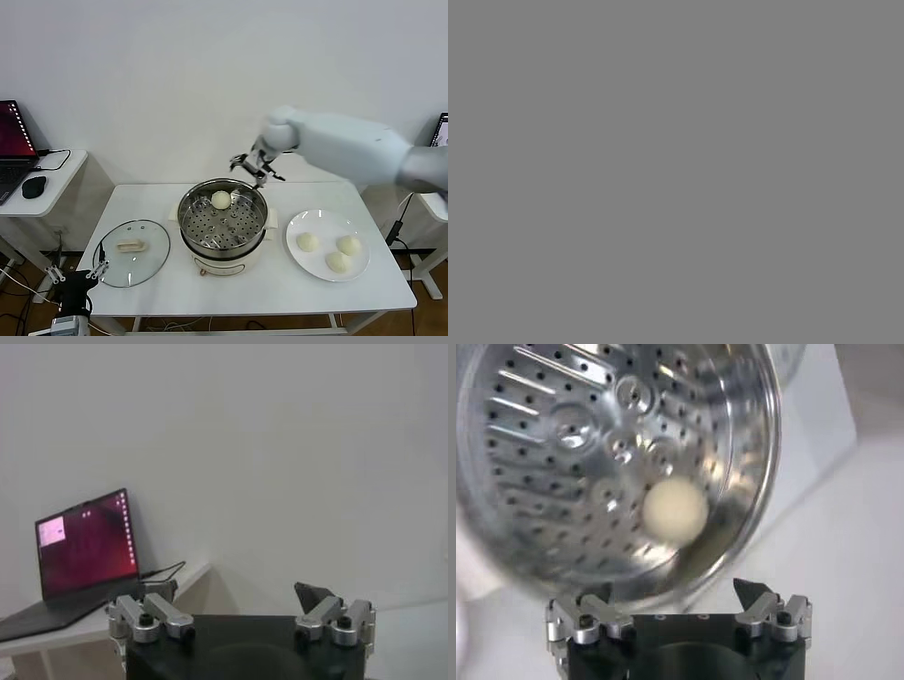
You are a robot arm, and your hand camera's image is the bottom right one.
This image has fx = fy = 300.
Compare the depth of the perforated steamer basket at (567,445) and the spot at (773,499); which is closer to the camera?
=> the perforated steamer basket at (567,445)
what depth is the spot at (716,553) at
(in inches)
=> 12 inches
The spot at (503,540) — depth, in inches?
=> 10 inches
please estimate depth for the spot at (856,629)
(in inches)
=> 19 inches
